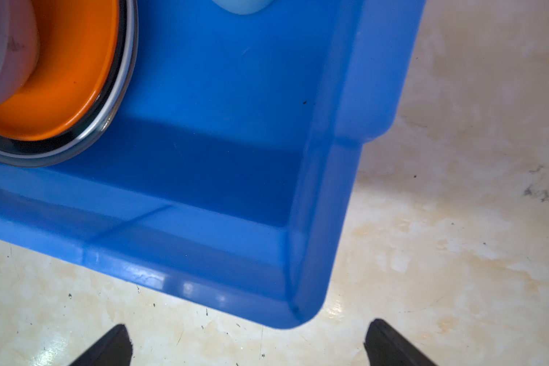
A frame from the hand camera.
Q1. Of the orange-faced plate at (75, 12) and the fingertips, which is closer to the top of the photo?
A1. the orange-faced plate at (75, 12)

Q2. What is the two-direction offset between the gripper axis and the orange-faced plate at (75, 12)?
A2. left 11.5 centimeters, up 11.7 centimeters

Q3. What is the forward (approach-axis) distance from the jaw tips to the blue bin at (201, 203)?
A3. 11.7 centimeters

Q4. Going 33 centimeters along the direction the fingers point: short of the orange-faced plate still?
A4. no

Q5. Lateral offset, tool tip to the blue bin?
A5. left 3.7 centimeters

